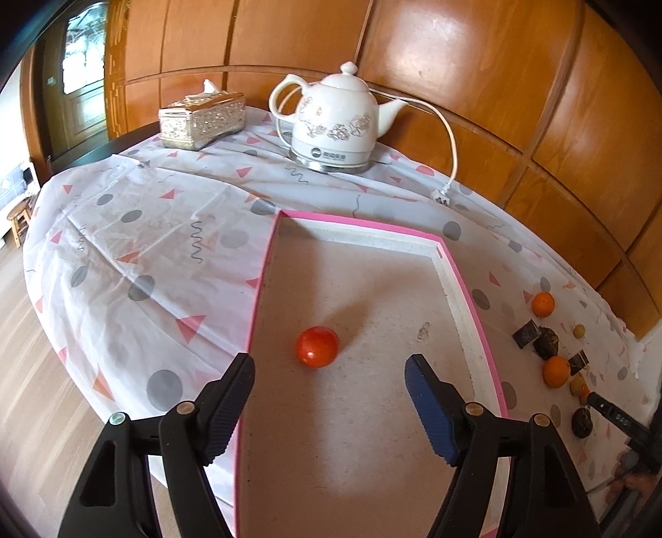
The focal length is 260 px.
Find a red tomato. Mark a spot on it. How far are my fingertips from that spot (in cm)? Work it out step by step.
Where the fingertips would meet: at (328, 354), depth ≈ 13.1 cm
Red tomato: at (317, 347), depth ≈ 16.4 cm
Ahead = object depth − fingertip depth = 16.4 − 13.1 = 3.3 cm
Right of the fingertips ≈ -0.7 cm
Down from the fingertips ≈ 0.4 cm
Distance = √(ahead² + right² + down²) = √(3.3² + (-0.7)² + 0.4²) = 3.4 cm
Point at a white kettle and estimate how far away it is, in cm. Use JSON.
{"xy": [333, 120], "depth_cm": 32.8}
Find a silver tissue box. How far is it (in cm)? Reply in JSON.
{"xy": [202, 120], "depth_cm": 36.4}
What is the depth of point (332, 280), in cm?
23.4
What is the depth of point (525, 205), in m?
0.397
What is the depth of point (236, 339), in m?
0.180
